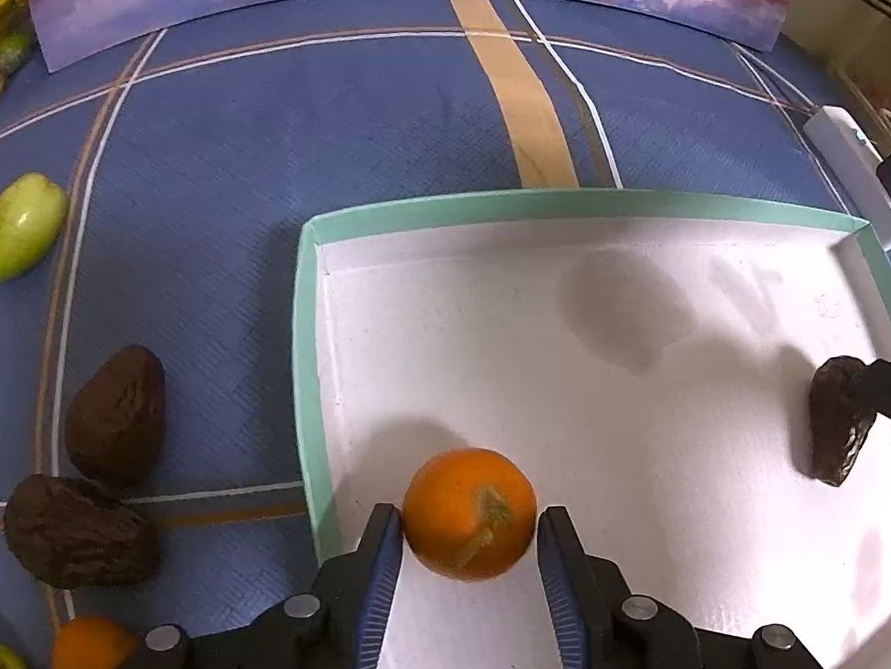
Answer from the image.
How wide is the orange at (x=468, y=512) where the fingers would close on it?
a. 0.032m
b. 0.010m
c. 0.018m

a

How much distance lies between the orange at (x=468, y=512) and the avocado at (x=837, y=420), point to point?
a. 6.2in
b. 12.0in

a

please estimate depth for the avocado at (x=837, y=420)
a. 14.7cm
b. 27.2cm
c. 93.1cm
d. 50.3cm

a

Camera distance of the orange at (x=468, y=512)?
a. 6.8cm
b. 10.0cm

b

